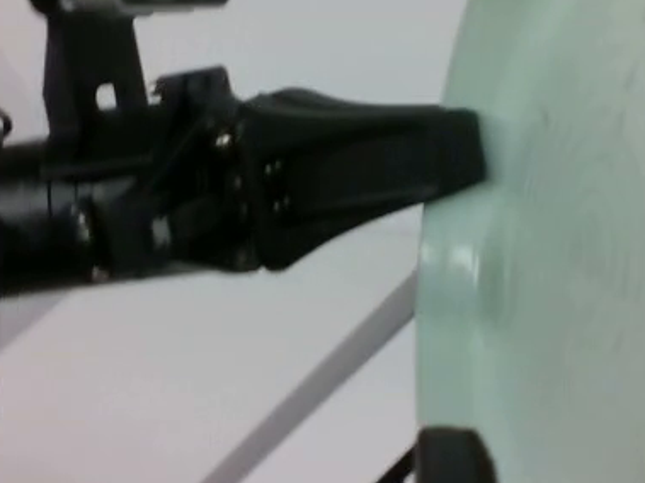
(1) How far back from the lens is point (410, 36)? A rough figure will do. Don't use digits.
Solution: seven hundred forty-five millimetres
(2) How far off is point (113, 155) from whoever took this picture? A rough figure will do. Don't use digits.
Solution: three hundred fifty-four millimetres
(3) How much farther than point (264, 458) is point (12, 92) from the camera? A rough figure will do. Don't use digits.
Solution: three hundred fifty-eight millimetres
(4) Looking at this photo, what's the depth of point (283, 412)? A rough figure will do. Don't use digits.
Solution: seven hundred fifty millimetres
(5) What's the camera depth reading for point (87, 165)? A rough figure will do. Don't use digits.
Solution: three hundred fifty-six millimetres
